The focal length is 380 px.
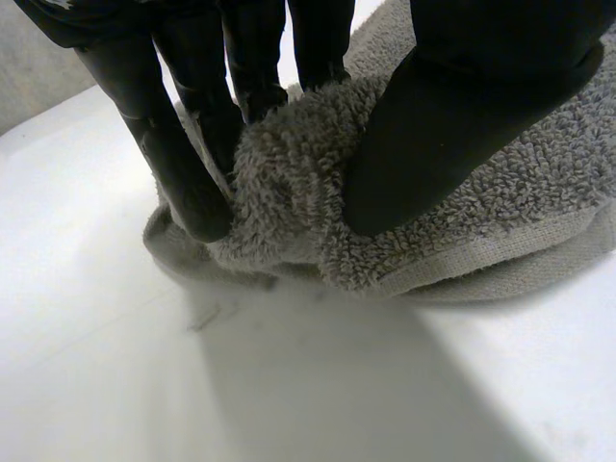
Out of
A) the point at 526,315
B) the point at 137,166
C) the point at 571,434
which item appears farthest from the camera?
the point at 137,166

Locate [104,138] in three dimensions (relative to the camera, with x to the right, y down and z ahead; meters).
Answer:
(-0.209, -0.098, 0.383)

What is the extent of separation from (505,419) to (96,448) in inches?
5.85

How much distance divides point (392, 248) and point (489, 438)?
61 millimetres

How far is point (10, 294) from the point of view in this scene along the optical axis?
238 mm

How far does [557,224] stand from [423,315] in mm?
54

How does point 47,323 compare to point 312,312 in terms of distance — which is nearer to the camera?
point 312,312

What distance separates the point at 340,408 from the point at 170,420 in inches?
2.66

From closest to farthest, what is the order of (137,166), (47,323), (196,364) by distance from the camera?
(196,364)
(47,323)
(137,166)

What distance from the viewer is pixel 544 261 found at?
12.8cm

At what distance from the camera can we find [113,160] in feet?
1.079

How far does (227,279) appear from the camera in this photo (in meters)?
0.183

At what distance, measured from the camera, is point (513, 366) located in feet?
0.377

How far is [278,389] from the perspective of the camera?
136 millimetres

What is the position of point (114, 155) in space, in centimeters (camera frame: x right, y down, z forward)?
(-17.5, -7.1, 33.8)

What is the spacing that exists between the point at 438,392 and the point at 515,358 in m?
0.026

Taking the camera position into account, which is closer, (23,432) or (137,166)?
(23,432)

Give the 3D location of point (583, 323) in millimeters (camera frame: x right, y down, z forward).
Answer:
(86, 28, 117)

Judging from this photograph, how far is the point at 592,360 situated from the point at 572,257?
0.113 feet

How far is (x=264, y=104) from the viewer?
0.139 m

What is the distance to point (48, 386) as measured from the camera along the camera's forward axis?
0.578 feet

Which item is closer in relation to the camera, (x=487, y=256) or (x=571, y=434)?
(x=571, y=434)

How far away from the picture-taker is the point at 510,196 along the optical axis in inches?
5.01
